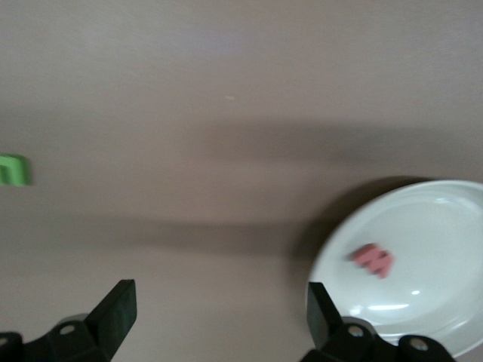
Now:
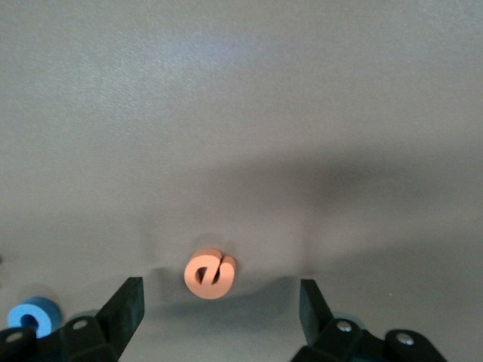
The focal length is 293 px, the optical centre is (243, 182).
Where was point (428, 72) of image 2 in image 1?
[212, 268]
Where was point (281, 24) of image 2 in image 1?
[139, 232]
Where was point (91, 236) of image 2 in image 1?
[14, 309]
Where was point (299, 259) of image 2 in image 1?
[136, 336]
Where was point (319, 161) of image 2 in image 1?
[152, 295]
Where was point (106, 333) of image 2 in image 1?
on the gripper
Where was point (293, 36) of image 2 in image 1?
[145, 238]
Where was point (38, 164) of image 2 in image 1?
out of view
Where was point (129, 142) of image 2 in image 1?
[45, 268]
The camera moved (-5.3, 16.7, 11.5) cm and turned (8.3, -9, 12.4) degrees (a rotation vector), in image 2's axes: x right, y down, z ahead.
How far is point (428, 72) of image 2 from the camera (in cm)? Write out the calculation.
Match in image 1: (212, 268)
Lens distortion: small
With the camera's turn undone = (212, 268) rotated by (-8.3, 9, -12.4) degrees = (282, 316)
Shift in y = 316 − 72 = 244 px
Pixels from centre = 316 − 182 = 134 px
Depth = (focal length × move down − pixels from centre × move ahead) ÷ shift = (293 × 16.7 − 134 × 11.5) ÷ 244 = (4893.1 − 1541) ÷ 244 = 3352.1 ÷ 244 = 13.7 cm
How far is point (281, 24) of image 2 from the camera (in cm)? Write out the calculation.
Match in image 1: (139, 232)
Lens distortion: small
With the camera's turn undone = (139, 232) rotated by (-8.3, 9, -12.4) degrees = (203, 291)
Shift in y = 291 − 24 = 267 px
Pixels from centre = 291 − 182 = 109 px
Depth = (focal length × move down − pixels from centre × move ahead) ÷ shift = (293 × 16.7 − 109 × 11.5) ÷ 267 = (4893.1 − 1253.5) ÷ 267 = 3639.6 ÷ 267 = 13.6 cm
